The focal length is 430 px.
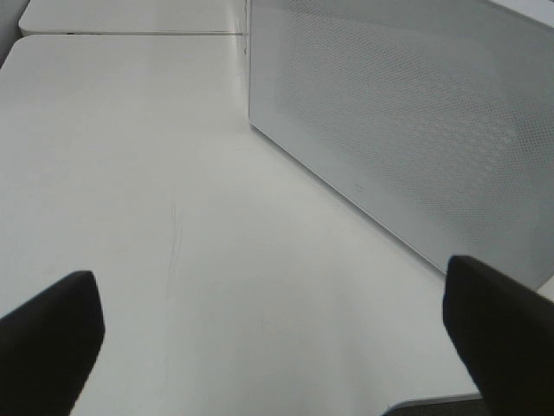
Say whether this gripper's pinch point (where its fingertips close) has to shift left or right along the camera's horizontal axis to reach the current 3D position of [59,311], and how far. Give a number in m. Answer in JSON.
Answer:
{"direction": "left", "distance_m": 0.049}

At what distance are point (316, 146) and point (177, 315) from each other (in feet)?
0.725

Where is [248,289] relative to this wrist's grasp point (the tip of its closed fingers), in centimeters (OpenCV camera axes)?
(-2.5, 6.2, 27.7)

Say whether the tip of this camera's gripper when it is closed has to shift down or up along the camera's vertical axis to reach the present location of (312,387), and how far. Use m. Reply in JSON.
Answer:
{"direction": "down", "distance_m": 0.127}

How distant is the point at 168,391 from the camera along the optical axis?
337 mm

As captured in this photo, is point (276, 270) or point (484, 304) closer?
point (484, 304)

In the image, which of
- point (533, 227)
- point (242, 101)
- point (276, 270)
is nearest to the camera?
point (533, 227)

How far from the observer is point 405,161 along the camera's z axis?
376 millimetres

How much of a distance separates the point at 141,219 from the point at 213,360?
16.7 centimetres

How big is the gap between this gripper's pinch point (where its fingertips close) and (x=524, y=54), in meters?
0.236

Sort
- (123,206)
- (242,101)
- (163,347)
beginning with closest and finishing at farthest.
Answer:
(163,347) < (123,206) < (242,101)

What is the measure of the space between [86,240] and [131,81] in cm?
26.9

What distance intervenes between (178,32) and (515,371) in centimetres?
70.0

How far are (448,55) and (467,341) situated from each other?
9.44 inches

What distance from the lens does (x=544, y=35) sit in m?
0.248

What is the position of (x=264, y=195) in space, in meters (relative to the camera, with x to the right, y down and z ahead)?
(-0.012, 0.007, 0.475)

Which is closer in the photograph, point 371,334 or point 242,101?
point 371,334

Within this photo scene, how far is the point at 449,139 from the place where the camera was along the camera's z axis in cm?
33.0

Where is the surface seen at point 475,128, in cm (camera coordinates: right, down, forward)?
(14.4, -4.3, 31.0)

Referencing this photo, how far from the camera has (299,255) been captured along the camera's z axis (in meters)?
0.425

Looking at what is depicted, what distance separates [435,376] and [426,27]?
0.274 metres

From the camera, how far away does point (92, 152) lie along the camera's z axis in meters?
0.505

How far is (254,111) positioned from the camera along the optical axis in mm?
514

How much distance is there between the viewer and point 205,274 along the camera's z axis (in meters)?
0.406

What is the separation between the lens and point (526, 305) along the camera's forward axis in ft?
0.294

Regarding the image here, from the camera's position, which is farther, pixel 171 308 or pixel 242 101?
pixel 242 101

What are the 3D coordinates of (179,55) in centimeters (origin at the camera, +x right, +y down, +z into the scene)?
(-14.5, -20.3, 65.1)
